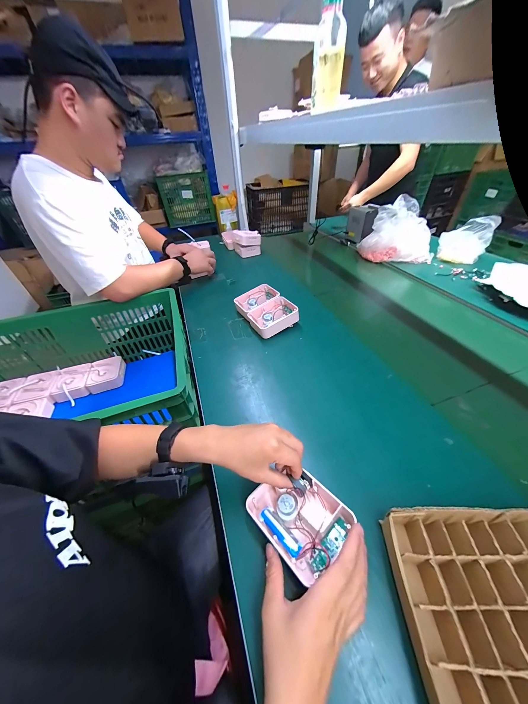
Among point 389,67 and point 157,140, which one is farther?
point 157,140

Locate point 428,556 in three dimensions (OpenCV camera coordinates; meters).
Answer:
(0.194, 0.240, 0.276)

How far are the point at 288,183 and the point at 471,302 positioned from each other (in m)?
2.119

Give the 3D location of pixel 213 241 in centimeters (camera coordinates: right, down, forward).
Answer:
(-28.0, -60.8, 128.9)

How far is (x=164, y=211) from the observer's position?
2.184 meters

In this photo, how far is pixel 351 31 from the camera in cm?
112.4

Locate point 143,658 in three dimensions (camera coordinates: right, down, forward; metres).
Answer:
(-0.109, 0.276, 0.211)

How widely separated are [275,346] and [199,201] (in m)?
2.202

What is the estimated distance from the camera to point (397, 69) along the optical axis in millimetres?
1144

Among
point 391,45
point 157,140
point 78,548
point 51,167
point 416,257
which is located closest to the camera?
point 78,548

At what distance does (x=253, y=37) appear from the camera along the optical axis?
100.5 cm

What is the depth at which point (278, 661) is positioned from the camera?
0.217m

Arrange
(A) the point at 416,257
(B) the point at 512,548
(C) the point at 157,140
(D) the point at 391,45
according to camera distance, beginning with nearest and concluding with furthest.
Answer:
(B) the point at 512,548, (A) the point at 416,257, (D) the point at 391,45, (C) the point at 157,140

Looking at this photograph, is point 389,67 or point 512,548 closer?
point 512,548

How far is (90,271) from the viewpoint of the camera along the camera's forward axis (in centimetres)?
64.7

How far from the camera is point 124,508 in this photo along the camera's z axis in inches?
25.93

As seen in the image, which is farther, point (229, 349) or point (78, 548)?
point (229, 349)

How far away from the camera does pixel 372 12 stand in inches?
40.70

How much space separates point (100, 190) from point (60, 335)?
476 mm

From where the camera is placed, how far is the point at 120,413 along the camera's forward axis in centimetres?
43.7

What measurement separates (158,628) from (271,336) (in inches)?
21.54

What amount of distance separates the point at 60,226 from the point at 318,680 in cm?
93.8

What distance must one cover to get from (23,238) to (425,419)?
286.8 cm
